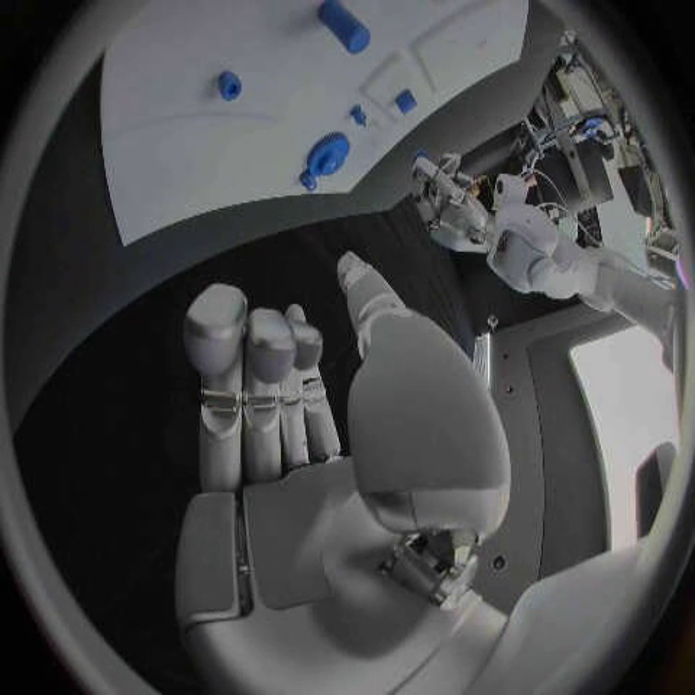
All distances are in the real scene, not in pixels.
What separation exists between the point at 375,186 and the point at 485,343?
8.349 feet

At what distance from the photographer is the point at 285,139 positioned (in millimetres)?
156

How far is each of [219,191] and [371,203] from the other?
50.6 cm

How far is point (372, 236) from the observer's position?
1.327m

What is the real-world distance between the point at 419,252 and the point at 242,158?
6.238 ft

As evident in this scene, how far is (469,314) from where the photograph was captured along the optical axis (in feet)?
7.932

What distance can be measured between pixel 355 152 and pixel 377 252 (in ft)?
3.794

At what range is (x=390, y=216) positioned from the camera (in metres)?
1.493

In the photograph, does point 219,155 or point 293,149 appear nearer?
point 219,155

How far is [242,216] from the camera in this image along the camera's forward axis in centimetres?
24.0

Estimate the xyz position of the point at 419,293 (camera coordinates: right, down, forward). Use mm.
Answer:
(694, -384, 1664)

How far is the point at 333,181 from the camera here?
299 mm

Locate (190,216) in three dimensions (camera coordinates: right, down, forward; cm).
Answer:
(-17.1, -11.7, 16.2)

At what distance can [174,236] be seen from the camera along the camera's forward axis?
0.169 metres

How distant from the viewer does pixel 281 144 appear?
158mm

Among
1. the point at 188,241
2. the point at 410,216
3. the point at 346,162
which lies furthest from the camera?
the point at 410,216

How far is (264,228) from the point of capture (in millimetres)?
312

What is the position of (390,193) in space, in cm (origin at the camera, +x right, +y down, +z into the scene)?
(15.5, -39.6, 54.9)

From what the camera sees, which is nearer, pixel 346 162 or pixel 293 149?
pixel 293 149

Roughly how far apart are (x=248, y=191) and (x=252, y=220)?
0.259 feet

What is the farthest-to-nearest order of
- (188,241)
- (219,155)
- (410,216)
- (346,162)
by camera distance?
1. (410,216)
2. (346,162)
3. (188,241)
4. (219,155)

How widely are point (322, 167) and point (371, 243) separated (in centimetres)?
119.0
